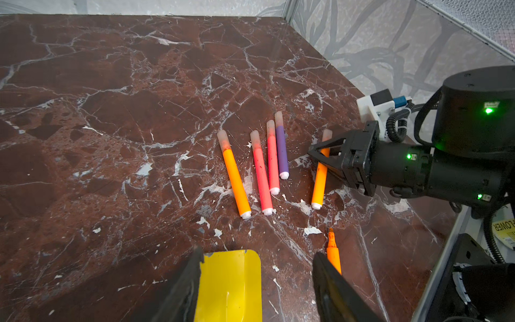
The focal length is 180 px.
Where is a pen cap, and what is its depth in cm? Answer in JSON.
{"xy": [222, 134], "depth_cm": 28.8}
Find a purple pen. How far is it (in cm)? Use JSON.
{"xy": [279, 125], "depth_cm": 33.5}
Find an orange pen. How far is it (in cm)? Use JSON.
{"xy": [240, 196], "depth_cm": 24.4}
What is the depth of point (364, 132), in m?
0.24
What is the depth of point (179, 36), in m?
0.41
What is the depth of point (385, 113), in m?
0.27
